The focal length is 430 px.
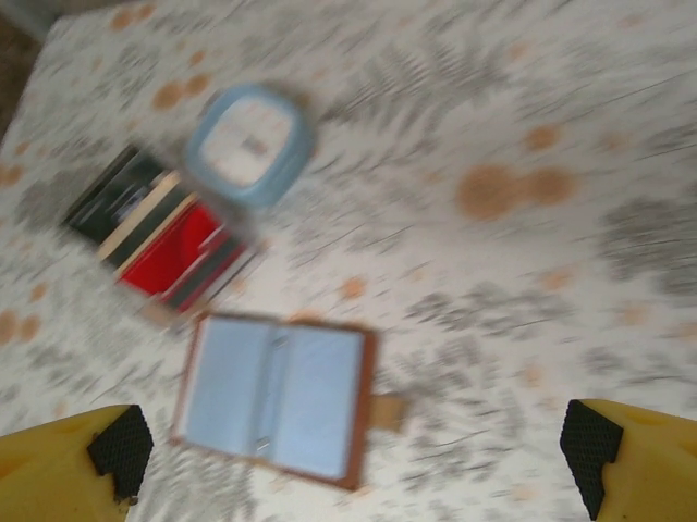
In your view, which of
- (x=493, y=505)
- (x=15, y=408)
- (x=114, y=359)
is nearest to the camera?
(x=493, y=505)

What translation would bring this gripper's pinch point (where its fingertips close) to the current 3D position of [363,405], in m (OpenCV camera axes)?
(0.007, 0.062, 0.193)

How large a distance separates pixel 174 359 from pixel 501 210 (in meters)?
0.29

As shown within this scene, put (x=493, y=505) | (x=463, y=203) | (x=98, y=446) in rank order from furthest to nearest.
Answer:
1. (x=463, y=203)
2. (x=493, y=505)
3. (x=98, y=446)

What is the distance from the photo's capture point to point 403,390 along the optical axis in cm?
28.7

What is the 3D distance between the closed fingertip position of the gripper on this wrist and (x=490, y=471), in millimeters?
204

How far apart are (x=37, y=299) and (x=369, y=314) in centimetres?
37.1

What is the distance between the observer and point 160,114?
46.2 centimetres

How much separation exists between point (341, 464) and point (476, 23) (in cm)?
35.9

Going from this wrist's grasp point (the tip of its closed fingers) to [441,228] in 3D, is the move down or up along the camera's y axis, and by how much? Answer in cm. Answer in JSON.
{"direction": "up", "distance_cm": 5.9}

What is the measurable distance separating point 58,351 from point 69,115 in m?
0.30

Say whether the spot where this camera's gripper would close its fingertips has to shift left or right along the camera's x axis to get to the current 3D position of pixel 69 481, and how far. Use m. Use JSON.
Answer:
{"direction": "left", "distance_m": 0.047}

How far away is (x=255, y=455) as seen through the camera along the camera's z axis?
11.77 inches

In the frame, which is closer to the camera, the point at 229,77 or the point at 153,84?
the point at 229,77

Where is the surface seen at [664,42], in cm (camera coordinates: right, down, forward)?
(21.8, -15.2, 29.3)

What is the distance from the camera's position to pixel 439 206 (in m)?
0.32

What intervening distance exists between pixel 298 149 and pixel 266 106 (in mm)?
52

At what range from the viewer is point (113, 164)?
34.1 centimetres

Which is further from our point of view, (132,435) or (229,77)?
(229,77)

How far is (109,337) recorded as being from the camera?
394 mm

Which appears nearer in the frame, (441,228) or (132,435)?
(132,435)

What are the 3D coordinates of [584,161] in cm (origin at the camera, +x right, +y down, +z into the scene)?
(15.9, -6.8, 28.9)

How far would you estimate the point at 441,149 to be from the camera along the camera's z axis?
1.083ft

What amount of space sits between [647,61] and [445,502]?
1.071 feet

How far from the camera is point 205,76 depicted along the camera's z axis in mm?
456

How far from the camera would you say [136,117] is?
18.74 inches

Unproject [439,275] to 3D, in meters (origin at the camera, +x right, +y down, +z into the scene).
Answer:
(0.062, 0.011, 0.302)
